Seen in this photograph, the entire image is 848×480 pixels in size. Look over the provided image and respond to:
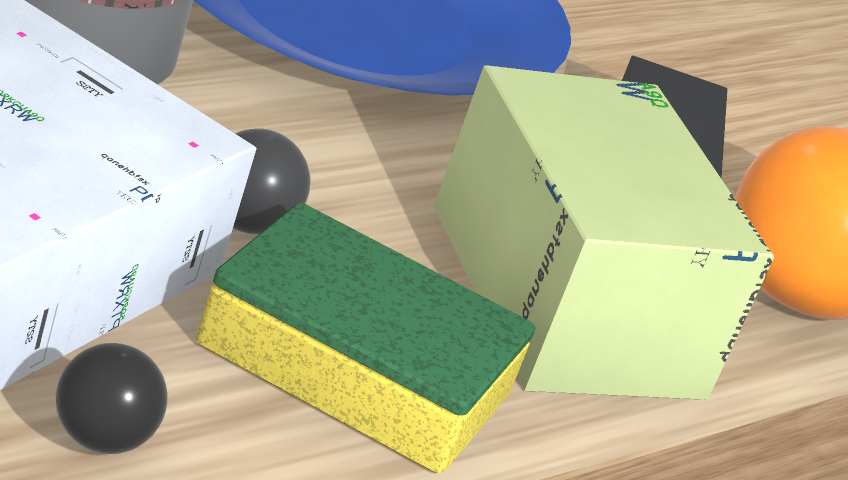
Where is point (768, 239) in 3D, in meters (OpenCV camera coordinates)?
(0.137, 0.000, 0.851)

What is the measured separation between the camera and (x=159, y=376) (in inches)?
26.59

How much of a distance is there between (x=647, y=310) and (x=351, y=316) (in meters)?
0.114

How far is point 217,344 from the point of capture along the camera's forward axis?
74.0cm

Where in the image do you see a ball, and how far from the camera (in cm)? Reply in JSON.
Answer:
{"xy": [111, 398], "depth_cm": 66.2}

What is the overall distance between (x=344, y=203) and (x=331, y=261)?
10.0 cm

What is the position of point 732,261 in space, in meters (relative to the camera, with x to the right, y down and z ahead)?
(0.111, 0.008, 0.770)

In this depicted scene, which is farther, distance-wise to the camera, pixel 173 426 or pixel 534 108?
pixel 534 108

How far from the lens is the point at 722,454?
8.082ft

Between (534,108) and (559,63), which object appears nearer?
(534,108)

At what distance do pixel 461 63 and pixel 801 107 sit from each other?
7.45 inches

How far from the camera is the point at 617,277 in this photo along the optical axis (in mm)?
759

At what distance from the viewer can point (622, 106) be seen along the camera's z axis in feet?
2.745

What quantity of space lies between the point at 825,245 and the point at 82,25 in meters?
0.305

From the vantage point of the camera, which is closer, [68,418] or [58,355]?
[68,418]

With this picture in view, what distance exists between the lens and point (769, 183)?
854mm

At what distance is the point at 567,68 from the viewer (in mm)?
1009

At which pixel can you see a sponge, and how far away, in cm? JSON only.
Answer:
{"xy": [365, 335], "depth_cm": 72.2}

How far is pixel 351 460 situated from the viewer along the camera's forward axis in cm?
71.8
